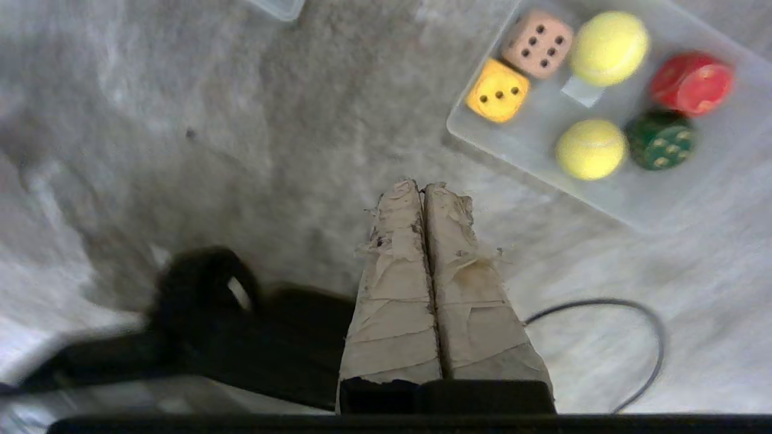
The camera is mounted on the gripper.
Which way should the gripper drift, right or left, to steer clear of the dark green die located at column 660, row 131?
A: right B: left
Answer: B: left
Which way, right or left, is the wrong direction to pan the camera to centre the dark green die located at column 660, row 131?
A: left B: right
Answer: A: left
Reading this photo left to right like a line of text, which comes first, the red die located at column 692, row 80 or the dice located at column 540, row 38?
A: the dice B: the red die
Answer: A: the dice
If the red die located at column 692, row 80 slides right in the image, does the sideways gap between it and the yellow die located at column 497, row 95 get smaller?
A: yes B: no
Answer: B: no
